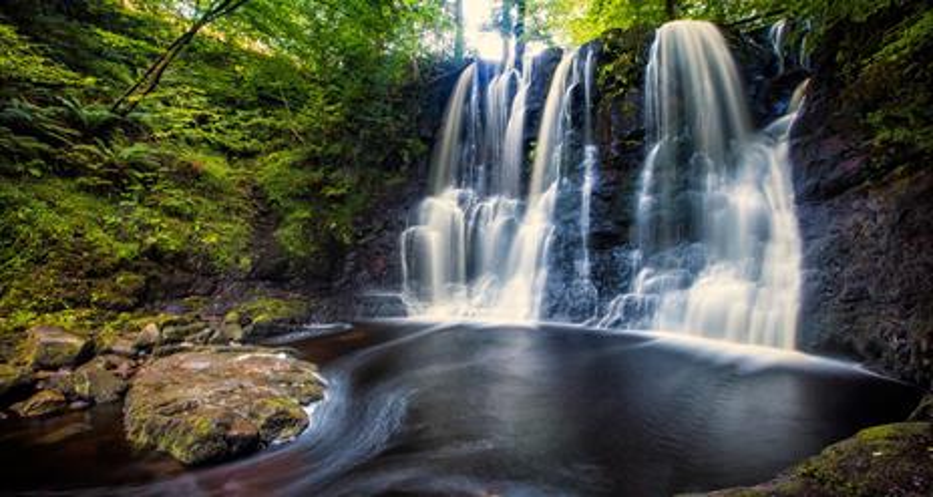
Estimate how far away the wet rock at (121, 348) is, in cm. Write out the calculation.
Endpoints: (107, 346), (136, 352)
Actual size ≈ 38.1 cm
Size in the image = sqrt((136 - 107)^2 + (352 - 346)^2) = 30 px
Focal length ≈ 450 px
Distance = focal length * actual size / size in the image = 450 * 38.1 / 30 = 571.5 cm
